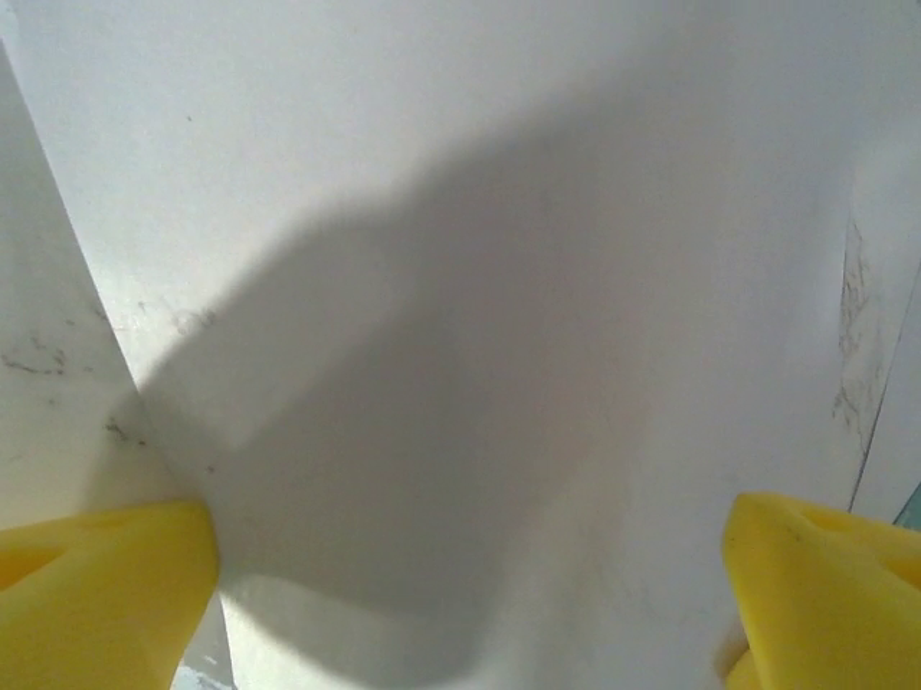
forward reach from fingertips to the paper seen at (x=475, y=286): 31 mm
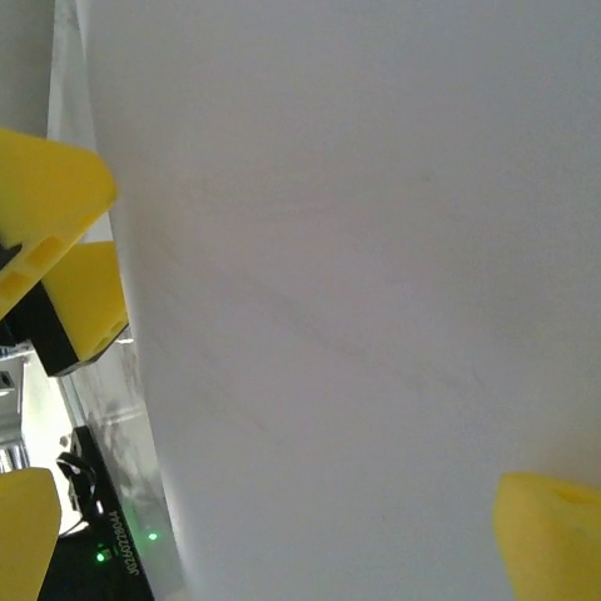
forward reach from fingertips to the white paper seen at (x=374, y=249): 47 mm
